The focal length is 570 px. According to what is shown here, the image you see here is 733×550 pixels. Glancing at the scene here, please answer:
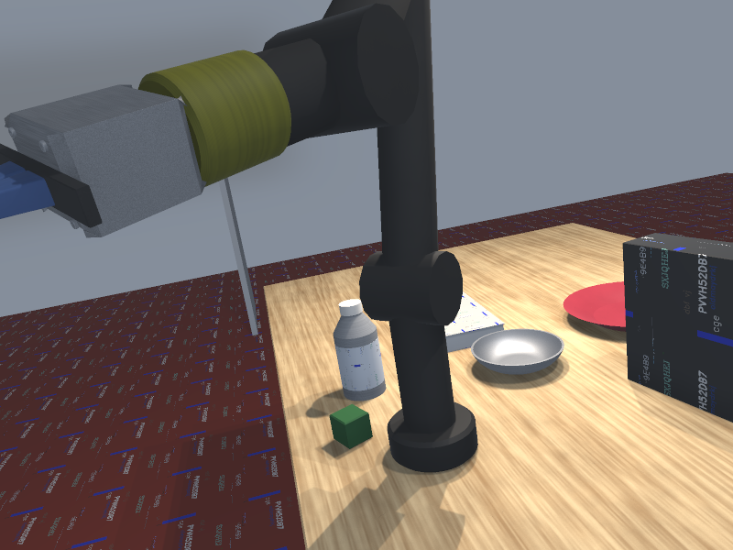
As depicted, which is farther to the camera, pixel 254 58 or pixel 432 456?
pixel 432 456

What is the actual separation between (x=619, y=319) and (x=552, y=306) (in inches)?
5.00

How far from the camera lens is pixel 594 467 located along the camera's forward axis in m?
0.547

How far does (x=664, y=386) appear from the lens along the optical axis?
64.9 cm

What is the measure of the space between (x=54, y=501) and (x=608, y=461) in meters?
2.008

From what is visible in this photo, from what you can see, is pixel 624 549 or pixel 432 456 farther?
pixel 432 456

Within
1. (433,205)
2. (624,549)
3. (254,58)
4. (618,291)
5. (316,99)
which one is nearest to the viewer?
(254,58)

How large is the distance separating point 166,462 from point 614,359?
180.2 cm

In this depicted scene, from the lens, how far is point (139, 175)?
0.857 feet

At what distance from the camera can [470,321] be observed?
89.4 centimetres

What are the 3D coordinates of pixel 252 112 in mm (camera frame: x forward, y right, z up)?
(295, -59, 85)

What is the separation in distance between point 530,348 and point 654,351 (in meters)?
0.188

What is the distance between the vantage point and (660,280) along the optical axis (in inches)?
24.37

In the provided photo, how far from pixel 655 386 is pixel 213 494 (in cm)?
156.5

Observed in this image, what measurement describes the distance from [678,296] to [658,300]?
1.05 inches

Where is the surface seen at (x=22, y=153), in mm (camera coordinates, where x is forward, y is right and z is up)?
(263, -160, 56)

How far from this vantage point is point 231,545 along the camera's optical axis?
1599 millimetres

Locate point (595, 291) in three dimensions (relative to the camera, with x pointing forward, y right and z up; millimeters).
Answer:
(959, 387, -29)

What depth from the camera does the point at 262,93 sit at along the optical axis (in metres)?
0.299

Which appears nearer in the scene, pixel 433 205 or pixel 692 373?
pixel 433 205

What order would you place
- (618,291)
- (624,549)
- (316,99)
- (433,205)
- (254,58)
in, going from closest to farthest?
(254,58) → (316,99) → (624,549) → (433,205) → (618,291)

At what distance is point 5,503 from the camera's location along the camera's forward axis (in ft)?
6.523

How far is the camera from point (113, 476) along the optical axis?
2.052 meters
